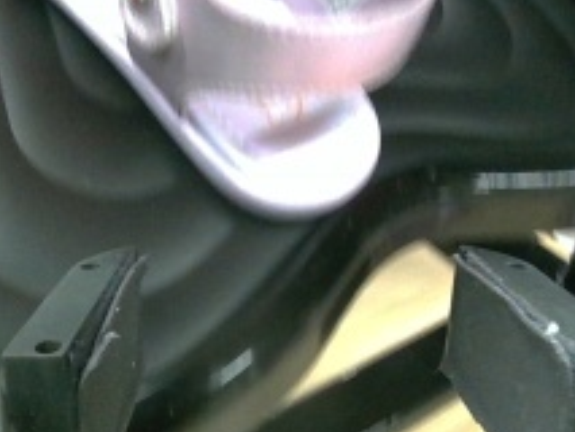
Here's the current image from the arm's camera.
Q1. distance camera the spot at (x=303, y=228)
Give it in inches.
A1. 6.0 in

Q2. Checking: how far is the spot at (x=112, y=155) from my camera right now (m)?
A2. 0.159 m

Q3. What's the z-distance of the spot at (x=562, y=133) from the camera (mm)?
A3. 203 mm

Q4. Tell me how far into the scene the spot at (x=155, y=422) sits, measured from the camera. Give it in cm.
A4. 11.2 cm

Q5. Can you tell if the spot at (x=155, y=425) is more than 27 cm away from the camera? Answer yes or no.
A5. no

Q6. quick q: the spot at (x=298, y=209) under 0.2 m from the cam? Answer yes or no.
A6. yes

